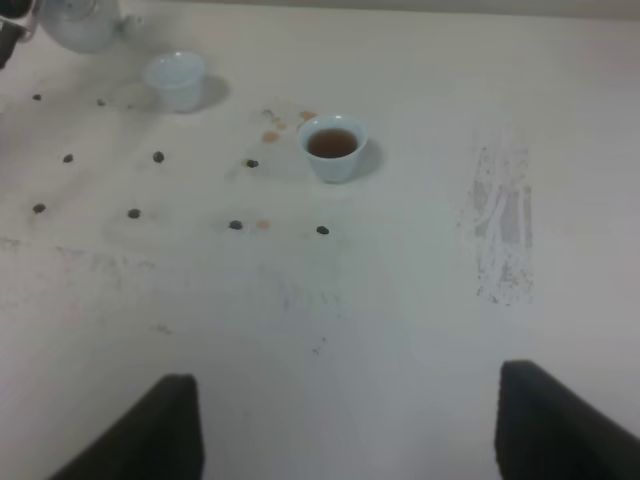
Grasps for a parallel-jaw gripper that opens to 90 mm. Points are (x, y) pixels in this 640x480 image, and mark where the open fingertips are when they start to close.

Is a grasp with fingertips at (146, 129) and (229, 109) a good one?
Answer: No

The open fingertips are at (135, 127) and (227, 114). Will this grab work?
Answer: No

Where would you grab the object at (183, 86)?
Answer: [[140, 104], [220, 85]]

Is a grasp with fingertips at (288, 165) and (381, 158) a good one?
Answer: Yes

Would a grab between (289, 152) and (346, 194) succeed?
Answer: Yes

